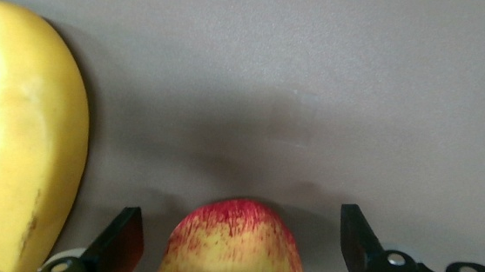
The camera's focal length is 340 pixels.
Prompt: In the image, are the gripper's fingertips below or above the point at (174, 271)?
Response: Above.

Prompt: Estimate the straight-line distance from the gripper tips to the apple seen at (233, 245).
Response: 0.025 m.

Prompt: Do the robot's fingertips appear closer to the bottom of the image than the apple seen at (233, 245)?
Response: No.

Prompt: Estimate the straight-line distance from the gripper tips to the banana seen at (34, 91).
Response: 0.112 m.

